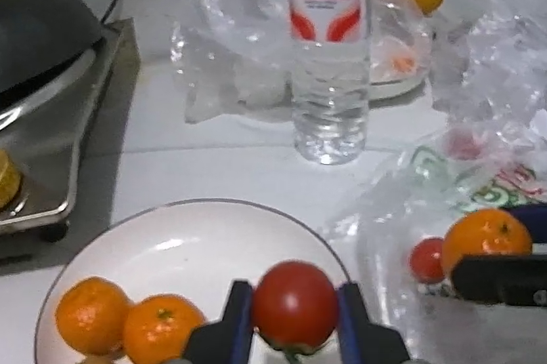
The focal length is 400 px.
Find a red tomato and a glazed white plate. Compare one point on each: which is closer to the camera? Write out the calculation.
Red tomato: at (293, 302), depth: about 10.6 cm
Glazed white plate: at (190, 248), depth: about 25.8 cm
Depths: 10.6 < 25.8
Closer to the camera: red tomato
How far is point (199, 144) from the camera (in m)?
0.383
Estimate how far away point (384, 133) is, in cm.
38.7
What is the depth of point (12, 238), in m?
0.249
